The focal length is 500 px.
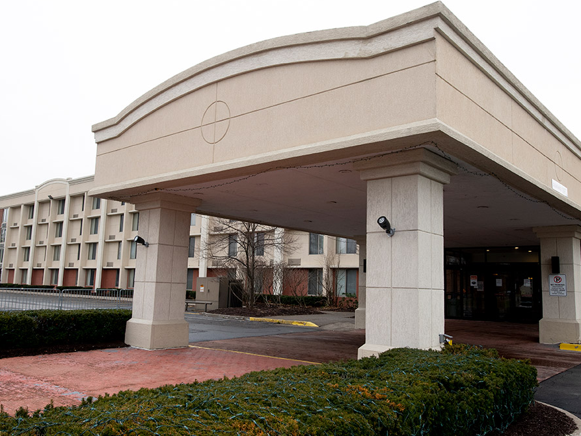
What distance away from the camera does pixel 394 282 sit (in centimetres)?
828

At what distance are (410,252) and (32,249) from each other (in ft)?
180

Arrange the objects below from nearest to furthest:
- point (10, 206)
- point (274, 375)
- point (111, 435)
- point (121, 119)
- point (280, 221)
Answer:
point (111, 435), point (274, 375), point (121, 119), point (280, 221), point (10, 206)

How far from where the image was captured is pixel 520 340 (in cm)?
1691

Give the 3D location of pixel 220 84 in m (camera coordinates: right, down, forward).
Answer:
(-1.46, -2.79, 10.41)

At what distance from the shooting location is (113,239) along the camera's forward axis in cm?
4718

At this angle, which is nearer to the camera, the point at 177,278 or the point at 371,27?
the point at 371,27

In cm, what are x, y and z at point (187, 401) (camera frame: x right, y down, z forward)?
(-88, 156, 422)

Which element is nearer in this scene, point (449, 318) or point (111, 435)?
point (111, 435)

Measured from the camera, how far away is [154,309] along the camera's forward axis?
12402 mm

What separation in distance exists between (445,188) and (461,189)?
1.13ft

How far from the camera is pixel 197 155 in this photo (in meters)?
10.6

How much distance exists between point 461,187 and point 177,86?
6653mm

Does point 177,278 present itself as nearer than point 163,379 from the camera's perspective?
No

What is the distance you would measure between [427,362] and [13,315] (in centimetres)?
985

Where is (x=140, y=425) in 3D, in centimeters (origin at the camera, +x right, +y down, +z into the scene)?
(-103, 143, 341)

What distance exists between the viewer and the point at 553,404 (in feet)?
26.8

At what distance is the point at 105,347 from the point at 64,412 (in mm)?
9275

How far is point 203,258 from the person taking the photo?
137 feet

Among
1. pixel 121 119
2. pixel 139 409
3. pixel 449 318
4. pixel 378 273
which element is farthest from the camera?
pixel 449 318

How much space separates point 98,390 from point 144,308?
486 cm

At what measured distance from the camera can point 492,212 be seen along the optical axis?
13.8 meters

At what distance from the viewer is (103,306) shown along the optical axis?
53.2 ft
